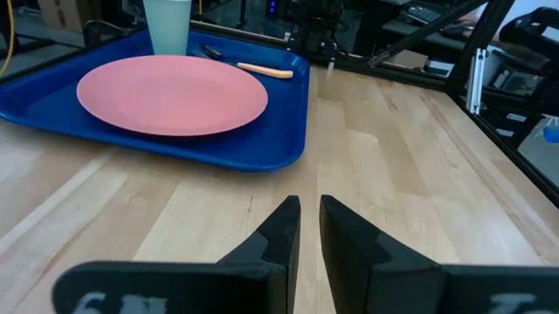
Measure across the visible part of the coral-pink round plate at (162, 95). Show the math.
Real span ≈ 24.9 cm
Edges: (78, 95), (267, 95)
Apparent span = 267 - 78 = 189 px
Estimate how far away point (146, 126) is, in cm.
35.0
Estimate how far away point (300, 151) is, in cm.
33.3
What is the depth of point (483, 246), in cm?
29.6
